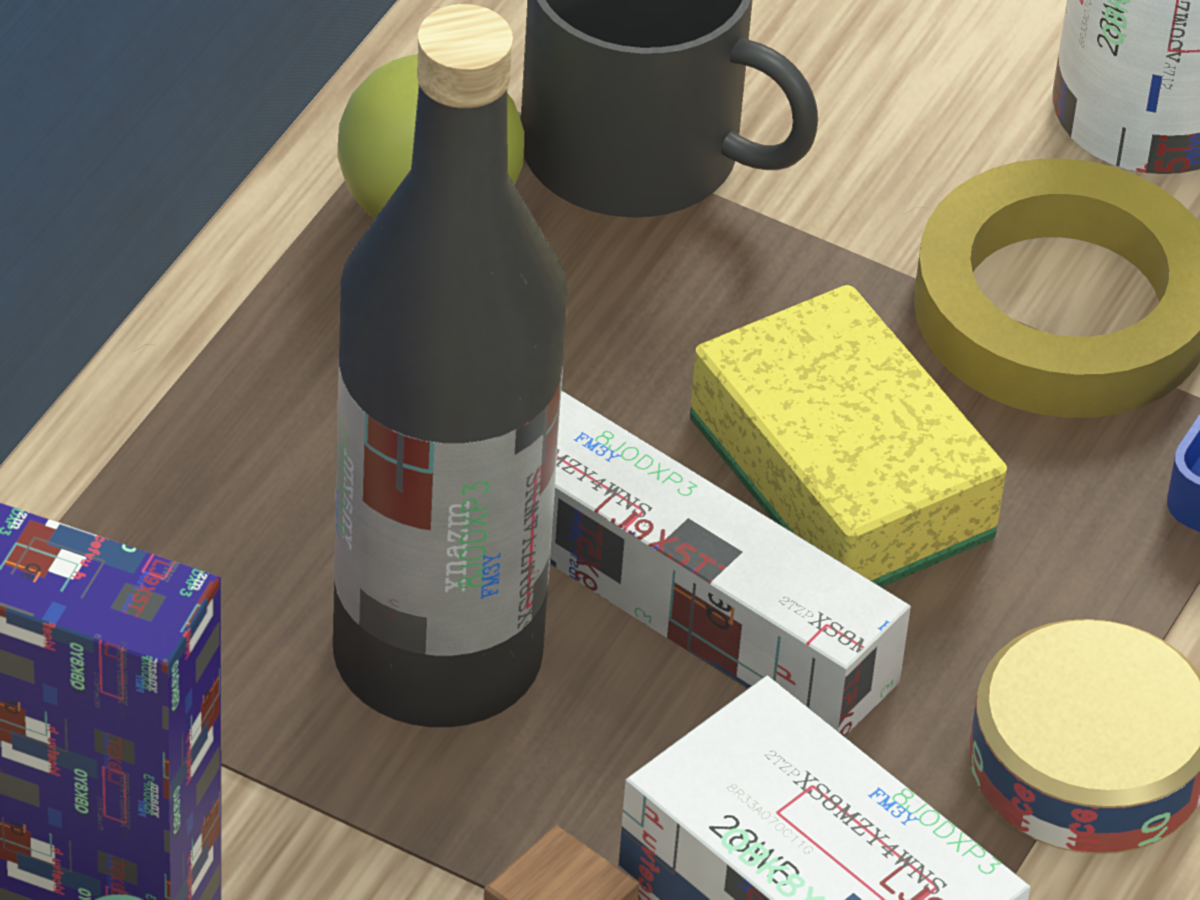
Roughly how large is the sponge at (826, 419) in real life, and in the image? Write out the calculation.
Actual span: about 11.5 cm
Endpoints: (746, 325), (946, 559)
Span in the image = sqrt((946 - 746)^2 + (559 - 325)^2) = 308 px
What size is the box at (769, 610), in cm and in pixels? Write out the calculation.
Actual span: about 14.2 cm
Endpoints: (555, 478), (893, 687)
Span in the image = sqrt((893 - 555)^2 + (687 - 478)^2) = 397 px
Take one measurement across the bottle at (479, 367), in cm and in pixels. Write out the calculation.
Actual span: about 7.5 cm
Endpoints: (339, 359), (562, 373)
Span in the image = sqrt((562 - 339)^2 + (373 - 359)^2) = 223 px
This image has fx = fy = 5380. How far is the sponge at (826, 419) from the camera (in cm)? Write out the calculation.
Depth = focal length * actual span / span in the image = 5380 * 11.5 / 308 = 200.9 cm
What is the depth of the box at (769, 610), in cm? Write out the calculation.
Depth = focal length * actual span / span in the image = 5380 * 14.2 / 397 = 192.4 cm
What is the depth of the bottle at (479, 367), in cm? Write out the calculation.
Depth = focal length * actual span / span in the image = 5380 * 7.5 / 223 = 180.9 cm
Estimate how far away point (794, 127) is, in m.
2.05
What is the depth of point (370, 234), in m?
1.78
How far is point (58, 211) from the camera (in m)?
2.59
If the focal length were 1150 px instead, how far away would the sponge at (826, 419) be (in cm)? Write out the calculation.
Depth = focal length * actual span / span in the image = 1150 * 11.5 / 308 = 42.9 cm
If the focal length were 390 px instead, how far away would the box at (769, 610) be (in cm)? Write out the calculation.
Depth = focal length * actual span / span in the image = 390 * 14.2 / 397 = 13.9 cm
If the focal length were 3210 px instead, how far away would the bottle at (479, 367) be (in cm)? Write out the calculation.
Depth = focal length * actual span / span in the image = 3210 * 7.5 / 223 = 108.0 cm
